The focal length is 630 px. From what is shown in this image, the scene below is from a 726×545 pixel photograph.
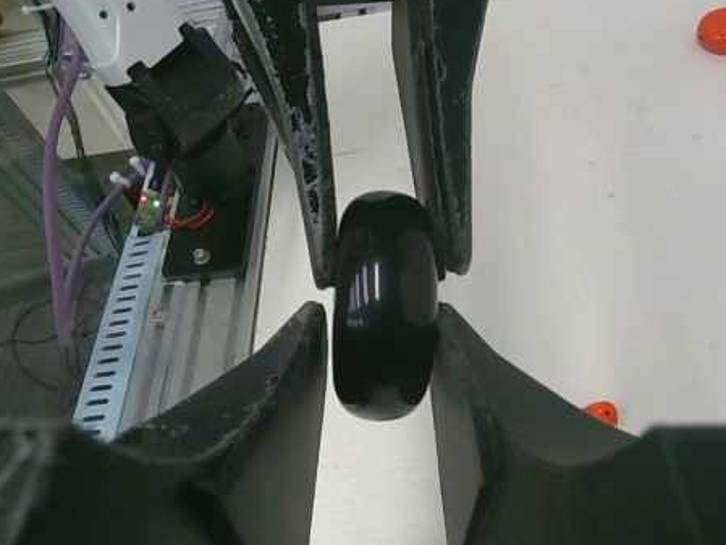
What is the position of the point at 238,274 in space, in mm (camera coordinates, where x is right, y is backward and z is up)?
(-97, -499, -1)

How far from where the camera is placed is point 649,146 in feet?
1.593

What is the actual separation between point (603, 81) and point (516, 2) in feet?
0.492

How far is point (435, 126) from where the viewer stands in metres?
0.121

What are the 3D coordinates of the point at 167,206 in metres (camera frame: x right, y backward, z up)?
(-0.174, -0.565, 0.060)

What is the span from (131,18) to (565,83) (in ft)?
1.177

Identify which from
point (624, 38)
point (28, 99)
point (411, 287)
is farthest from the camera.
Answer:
point (28, 99)

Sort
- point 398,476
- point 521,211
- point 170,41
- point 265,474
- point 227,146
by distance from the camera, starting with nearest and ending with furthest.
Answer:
point 265,474, point 398,476, point 170,41, point 521,211, point 227,146

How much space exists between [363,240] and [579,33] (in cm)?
54.6

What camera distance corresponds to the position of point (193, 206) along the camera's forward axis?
53.9 centimetres

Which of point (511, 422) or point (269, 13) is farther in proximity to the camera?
point (269, 13)

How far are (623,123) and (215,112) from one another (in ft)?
1.068

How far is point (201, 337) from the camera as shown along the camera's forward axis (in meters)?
0.476

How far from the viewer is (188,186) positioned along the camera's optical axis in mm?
523

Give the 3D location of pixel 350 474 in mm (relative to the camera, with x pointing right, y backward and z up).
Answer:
(-8, -392, -123)

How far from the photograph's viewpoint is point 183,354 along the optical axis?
0.470 m

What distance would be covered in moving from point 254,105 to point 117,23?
0.201 meters

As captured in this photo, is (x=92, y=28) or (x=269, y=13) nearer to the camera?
(x=269, y=13)

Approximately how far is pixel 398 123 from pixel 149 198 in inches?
9.25

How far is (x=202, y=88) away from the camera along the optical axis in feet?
1.473

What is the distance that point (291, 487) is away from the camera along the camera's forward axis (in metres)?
0.089

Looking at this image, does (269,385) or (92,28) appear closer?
(269,385)

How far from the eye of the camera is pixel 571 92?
0.535m
